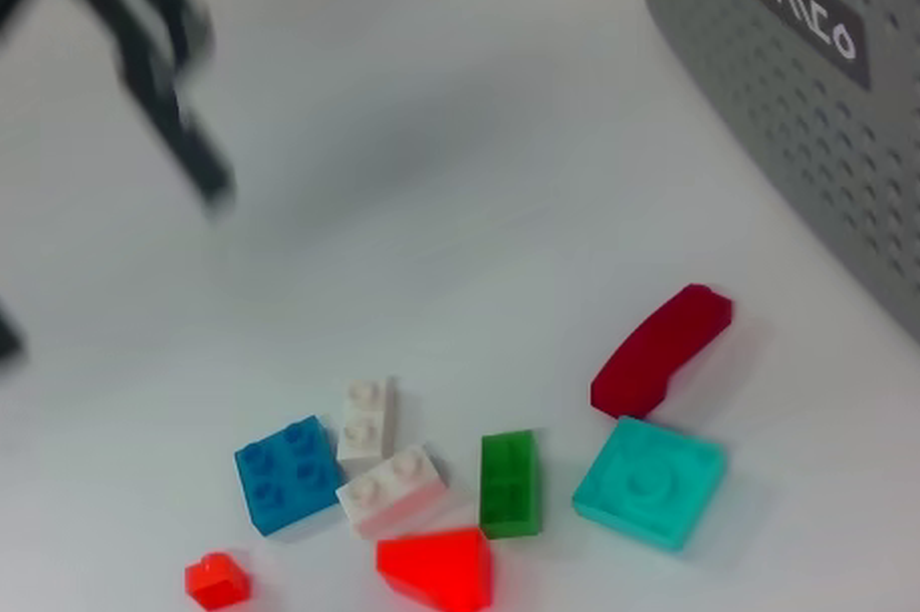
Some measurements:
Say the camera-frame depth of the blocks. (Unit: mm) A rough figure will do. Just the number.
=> 351
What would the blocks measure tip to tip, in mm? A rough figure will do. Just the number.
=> 33
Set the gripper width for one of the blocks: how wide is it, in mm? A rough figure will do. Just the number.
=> 22
